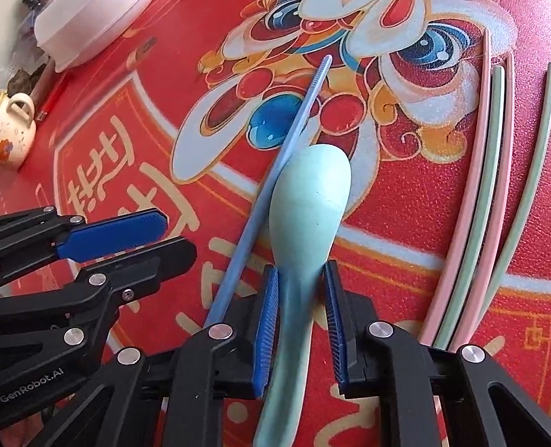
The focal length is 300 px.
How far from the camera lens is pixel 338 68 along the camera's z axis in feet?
0.525

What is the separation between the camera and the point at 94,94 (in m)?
0.265

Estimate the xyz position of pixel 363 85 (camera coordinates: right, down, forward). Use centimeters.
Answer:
(4.9, -7.7, 15.0)

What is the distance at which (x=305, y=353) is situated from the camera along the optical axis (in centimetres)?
11.9

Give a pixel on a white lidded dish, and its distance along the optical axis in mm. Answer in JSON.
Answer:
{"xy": [98, 2], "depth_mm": 233}

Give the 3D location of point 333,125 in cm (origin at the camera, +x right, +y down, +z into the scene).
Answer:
(3.0, -5.2, 15.0)

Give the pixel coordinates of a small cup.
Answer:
(7, 135)

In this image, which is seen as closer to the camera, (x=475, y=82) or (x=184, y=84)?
(x=475, y=82)

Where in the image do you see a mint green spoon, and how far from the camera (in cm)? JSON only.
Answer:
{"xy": [306, 201], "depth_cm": 12.2}

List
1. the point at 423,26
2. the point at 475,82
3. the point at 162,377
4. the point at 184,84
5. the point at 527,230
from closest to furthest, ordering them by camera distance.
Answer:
the point at 162,377 → the point at 527,230 → the point at 475,82 → the point at 423,26 → the point at 184,84

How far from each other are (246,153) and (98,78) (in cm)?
25.7

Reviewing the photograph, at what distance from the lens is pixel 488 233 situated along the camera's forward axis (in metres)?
0.102

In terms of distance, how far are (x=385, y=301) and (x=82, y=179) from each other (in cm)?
25.0

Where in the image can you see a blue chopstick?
[273, 176]

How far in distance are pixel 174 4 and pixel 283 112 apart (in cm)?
25.8

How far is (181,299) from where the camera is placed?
0.154 metres

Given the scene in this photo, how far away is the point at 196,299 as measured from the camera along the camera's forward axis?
15.0 centimetres

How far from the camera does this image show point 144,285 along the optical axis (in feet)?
0.360

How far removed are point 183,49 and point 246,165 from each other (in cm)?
15.1

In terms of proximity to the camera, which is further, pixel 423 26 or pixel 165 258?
pixel 423 26

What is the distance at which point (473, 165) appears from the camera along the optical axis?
0.113 meters
